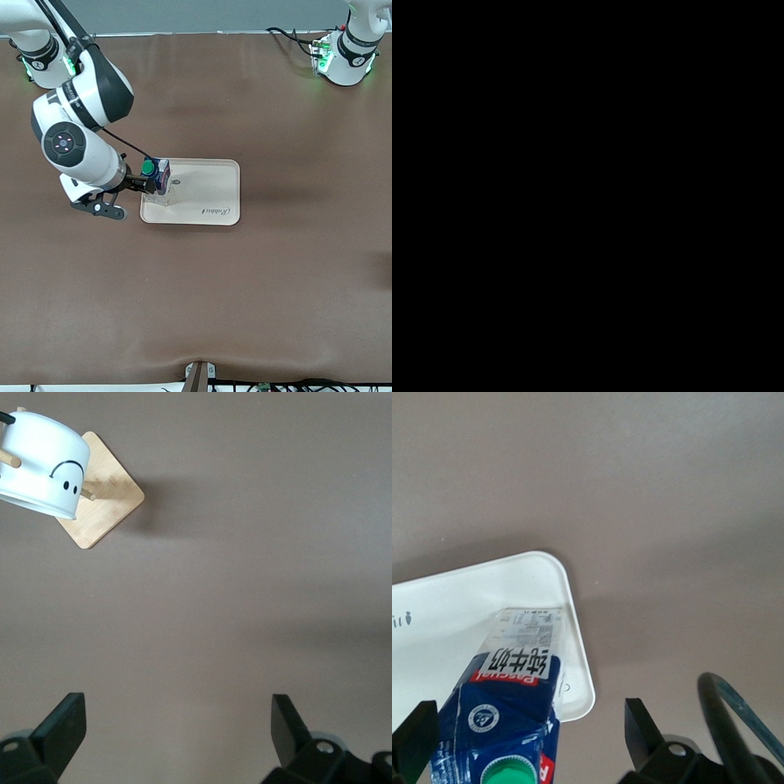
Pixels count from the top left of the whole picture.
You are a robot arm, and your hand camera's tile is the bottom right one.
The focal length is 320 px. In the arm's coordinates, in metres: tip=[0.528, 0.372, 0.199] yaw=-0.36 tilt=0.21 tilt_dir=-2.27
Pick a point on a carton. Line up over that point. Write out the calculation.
Carton: pixel (506, 719)
Spot straight below the gripper: (531, 704)
Error right in the image ≈ -0.010 m
Error up in the image ≈ 0.003 m
Image right, in the arm's axes = (cos(yaw), sin(yaw)) = (cos(-0.36), sin(-0.36)) = (0.936, -0.352)
Image up, in the arm's axes = (-sin(yaw), cos(yaw)) = (0.352, 0.936)
Move = error right * image right + error up * image up = -0.010 * (0.936, -0.352) + 0.003 * (0.352, 0.936) = (-0.008, 0.006) m
Goal = tip + move = (0.528, 0.372) + (-0.008, 0.006) = (0.520, 0.378) m
Distance to move = sqrt((-0.008)^2 + 0.006^2) = 0.010 m
Lined up before moving (within 0.02 m)? 0.010 < 0.02, so yes
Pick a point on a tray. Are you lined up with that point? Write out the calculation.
Tray: pixel (412, 613)
Spot straight below the gripper: (531, 704)
Error right in the image ≈ -0.162 m
Error up in the image ≈ -0.029 m, after correcting for the viewing angle (in raw pixels, the point is above the landing spot)
Image right, in the arm's axes = (cos(yaw), sin(yaw)) = (cos(-0.36), sin(-0.36)) = (0.936, -0.352)
Image up, in the arm's axes = (-sin(yaw), cos(yaw)) = (0.352, 0.936)
Move = error right * image right + error up * image up = -0.162 * (0.936, -0.352) + (-0.029) * (0.352, 0.936) = (-0.162, 0.030) m
Goal = tip + move = (0.528, 0.372) + (-0.162, 0.030) = (0.366, 0.402) m
Distance to move = sqrt((-0.162)^2 + 0.030^2) = 0.165 m
Lined up (within 0.02 m)? 0.165 >= 0.02, so no
